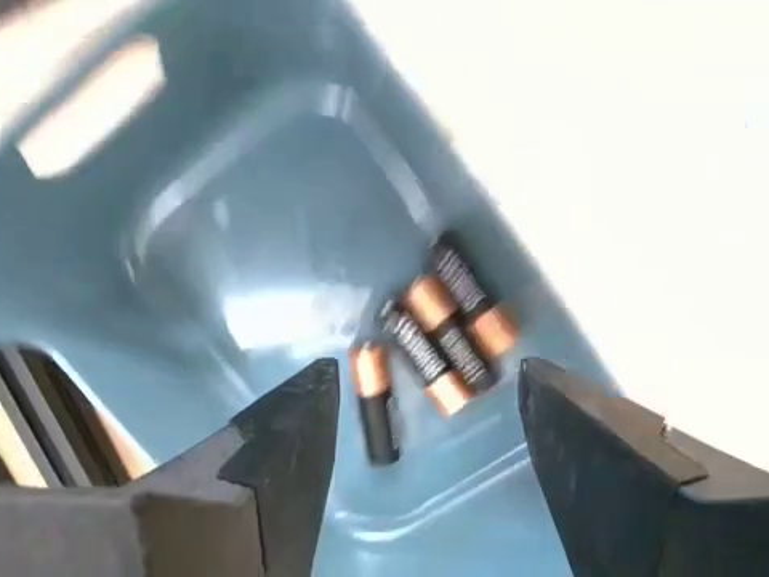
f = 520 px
From the end effector fingertips to the black-and-copper Duracell battery seen at <370, 358> it is 9.9 cm.
